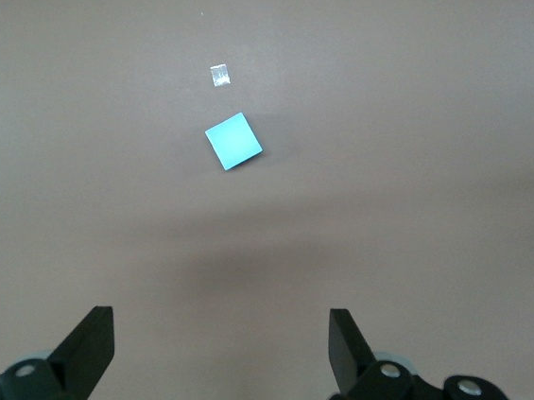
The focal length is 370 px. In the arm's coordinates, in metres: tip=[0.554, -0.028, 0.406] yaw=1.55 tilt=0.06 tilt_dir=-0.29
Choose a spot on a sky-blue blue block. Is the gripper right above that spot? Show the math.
Sky-blue blue block: at (233, 140)
Going straight down, the gripper lands at: (243, 178)
Offset right in the image ≈ -0.011 m
Offset up in the image ≈ 0.061 m
Image right, in the arm's axes = (cos(yaw), sin(yaw)) = (cos(1.55), sin(1.55)) = (0.021, 1.000)
Image up, in the arm's axes = (-sin(yaw), cos(yaw)) = (-1.000, 0.021)
Move = offset right × image right + offset up × image up = -0.011 × (0.021, 1.000) + 0.061 × (-1.000, 0.021) = (-0.061, -0.010) m
Goal = tip + move = (0.554, -0.028) + (-0.061, -0.010) = (0.493, -0.038) m
Length of the move = √((-0.061)² + (-0.010)²) = 0.062 m
Lined up (within 0.02 m)? 0.062 ≥ 0.02, so no
